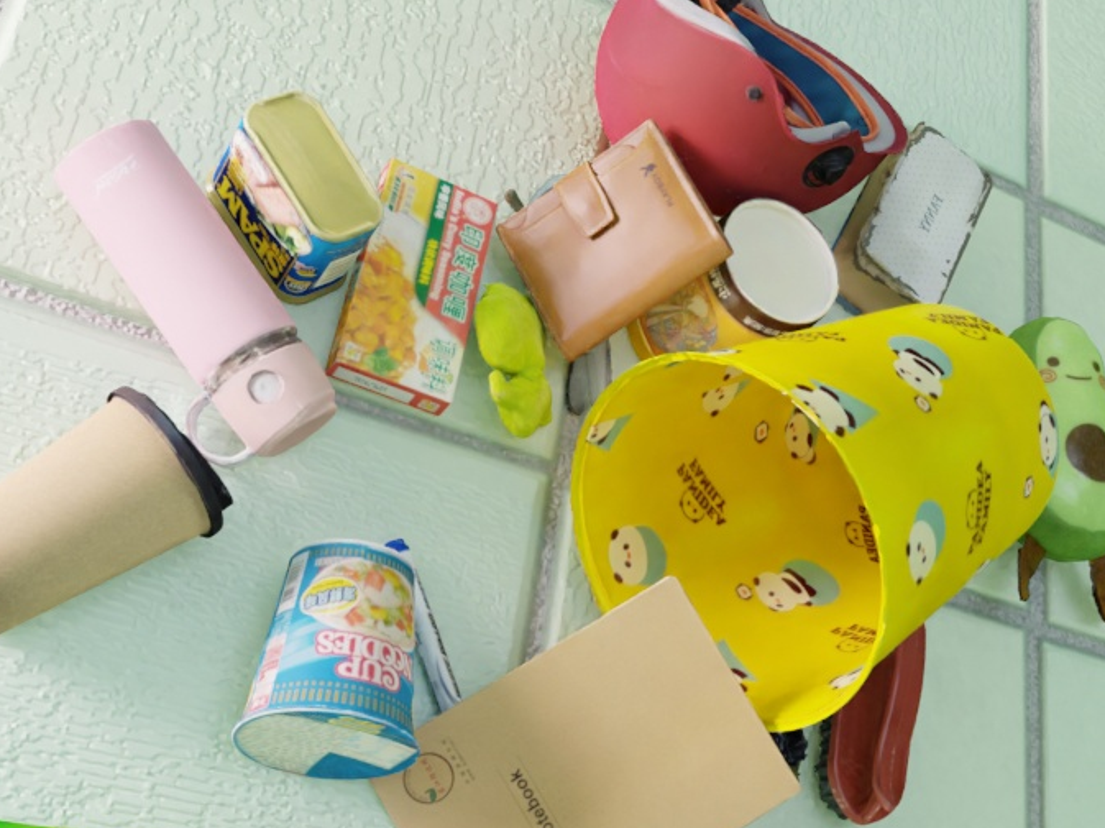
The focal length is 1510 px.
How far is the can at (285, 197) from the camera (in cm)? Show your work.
Edges: (243, 114), (352, 272)
Physical size across the view ≈ 11.6 cm
Size in pixels = √((352 - 243)² + (272 - 114)²) = 192 px
Distance = focal length · physical size / size in pixels = 1510 · 11.6 / 192 = 91.2 cm
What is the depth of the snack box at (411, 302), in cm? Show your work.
Edges: (450, 181), (385, 399)
Physical size across the view ≈ 14.5 cm
Size in pixels = √((450 - 385)² + (399 - 181)²) = 227 px
Distance = focal length · physical size / size in pixels = 1510 · 14.5 / 227 = 96.5 cm
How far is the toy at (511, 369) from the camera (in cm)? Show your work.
Edges: (493, 282), (532, 434)
Physical size across the view ≈ 10.1 cm
Size in pixels = √((532 - 493)² + (434 - 282)²) = 157 px
Distance = focal length · physical size / size in pixels = 1510 · 10.1 / 157 = 97.1 cm
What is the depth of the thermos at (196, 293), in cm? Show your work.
Edges: (108, 128), (288, 450)
Physical size across the view ≈ 21.1 cm
Size in pixels = √((288 - 108)² + (450 - 128)²) = 369 px
Distance = focal length · physical size / size in pixels = 1510 · 21.1 / 369 = 86.3 cm
